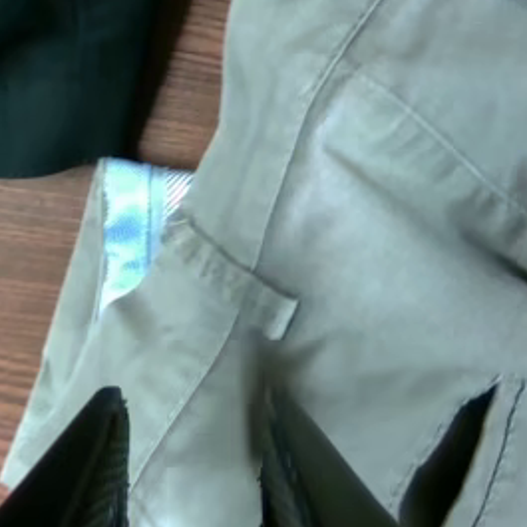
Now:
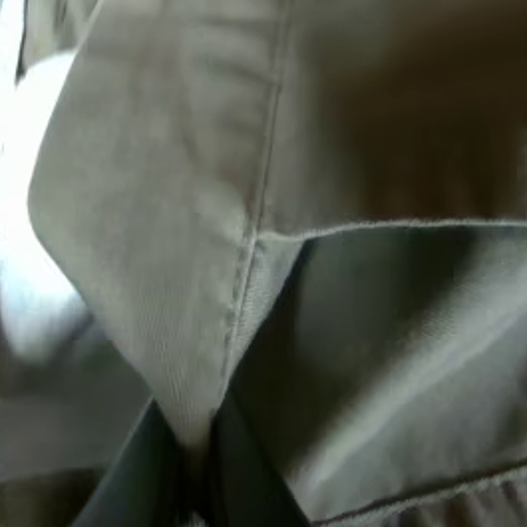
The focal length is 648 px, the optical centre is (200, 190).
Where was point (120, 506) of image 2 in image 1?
on the gripper
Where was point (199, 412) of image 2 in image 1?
on the gripper
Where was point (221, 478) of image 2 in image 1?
on the gripper
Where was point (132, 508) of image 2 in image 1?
on the gripper
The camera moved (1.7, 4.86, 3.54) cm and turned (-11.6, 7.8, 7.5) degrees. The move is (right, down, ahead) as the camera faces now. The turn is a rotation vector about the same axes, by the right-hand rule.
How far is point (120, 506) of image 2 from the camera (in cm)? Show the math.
Same point in image 1: it moves with the camera, so can't triangulate
Depth ~ 6.1 cm
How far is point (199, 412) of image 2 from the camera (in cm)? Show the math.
Same point in image 1: it moves with the camera, so can't triangulate
Depth ~ 8.3 cm
